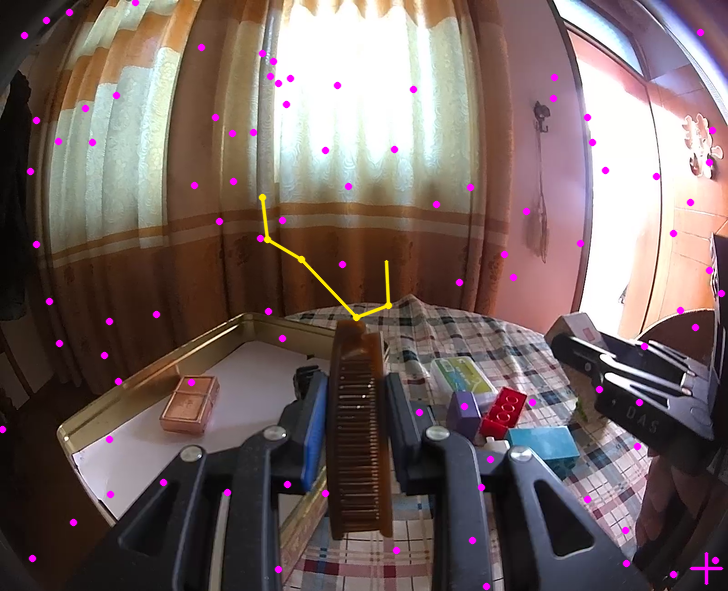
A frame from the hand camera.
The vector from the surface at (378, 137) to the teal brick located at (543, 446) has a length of 0.75 m.
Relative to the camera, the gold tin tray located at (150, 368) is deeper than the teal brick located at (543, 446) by 0.04 m.
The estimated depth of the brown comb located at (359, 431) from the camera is 0.10 m.
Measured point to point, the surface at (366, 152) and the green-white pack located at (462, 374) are 0.61 m apart.
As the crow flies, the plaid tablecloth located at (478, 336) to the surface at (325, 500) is 0.34 m.
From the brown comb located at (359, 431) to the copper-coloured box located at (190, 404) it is 0.19 m.
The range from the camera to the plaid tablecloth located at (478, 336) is 0.41 m.
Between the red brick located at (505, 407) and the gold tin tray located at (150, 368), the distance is 0.35 m.
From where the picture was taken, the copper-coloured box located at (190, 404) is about 0.21 m away.
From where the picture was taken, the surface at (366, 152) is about 0.65 m away.
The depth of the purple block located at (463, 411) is 0.21 m.
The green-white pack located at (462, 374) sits 0.28 m from the camera.
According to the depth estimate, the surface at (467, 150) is 0.60 m from the camera.
